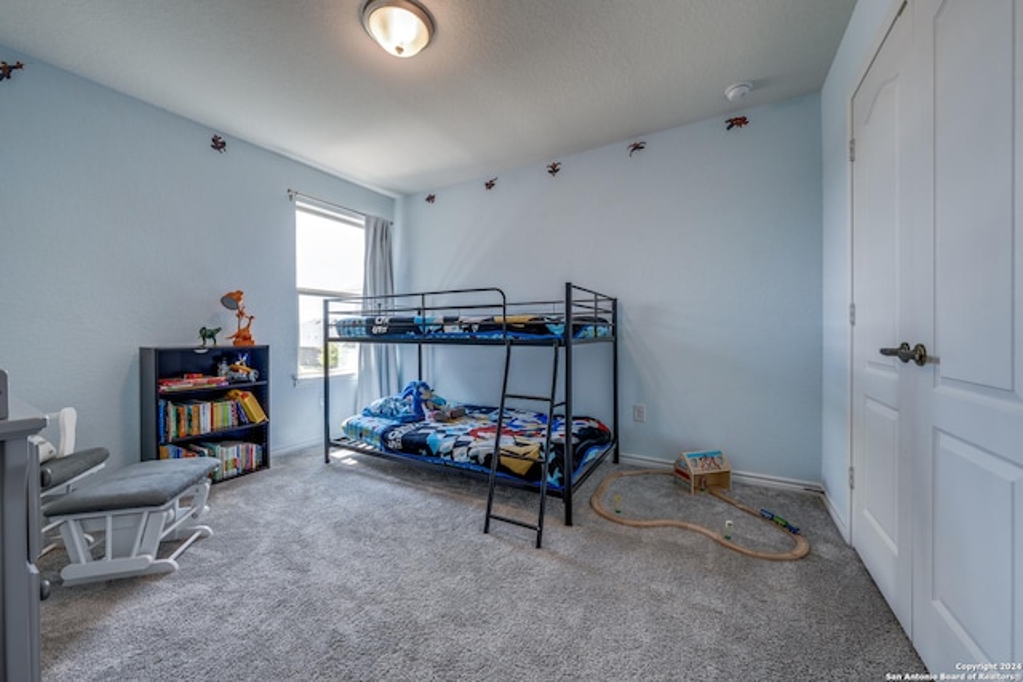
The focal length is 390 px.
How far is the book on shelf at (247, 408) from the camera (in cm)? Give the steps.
Opposite edges: (234, 389), (262, 424)
Real size ≈ 33.9 cm
Size in the image = √((262 − 234)² + (424 − 389)²) = 45 px
Distance = focal length × real size ÷ size in the image = 390 × 33.9 ÷ 45 = 293.8 cm
